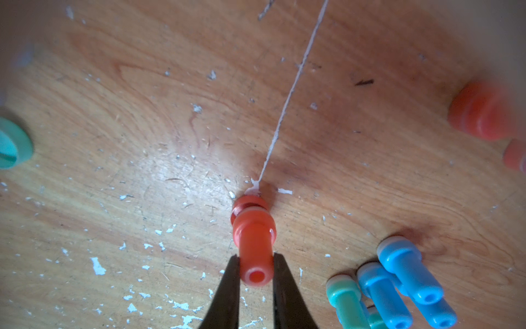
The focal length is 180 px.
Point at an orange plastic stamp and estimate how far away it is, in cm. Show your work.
Position in the image: (254, 233)
Opposite edges: (249, 195), (261, 285)
Size in pixels = √((261 - 249)² + (285 - 195)²) = 91 px
Real size ≈ 4.7 cm
Distance = focal length × real size / size in pixels = 180 × 4.7 / 91 = 9.3 cm
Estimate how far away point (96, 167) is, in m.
0.11
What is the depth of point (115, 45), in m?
0.09
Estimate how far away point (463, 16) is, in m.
0.09
